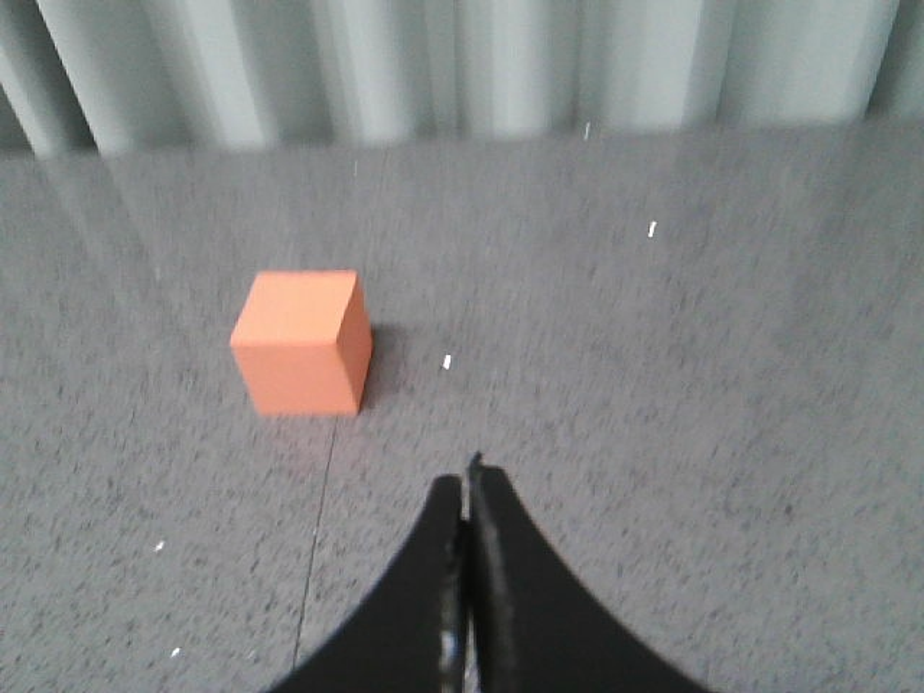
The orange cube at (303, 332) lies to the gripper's left.
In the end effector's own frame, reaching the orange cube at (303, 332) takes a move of 8.9 cm to the left, 6.6 cm down and 26.4 cm forward.
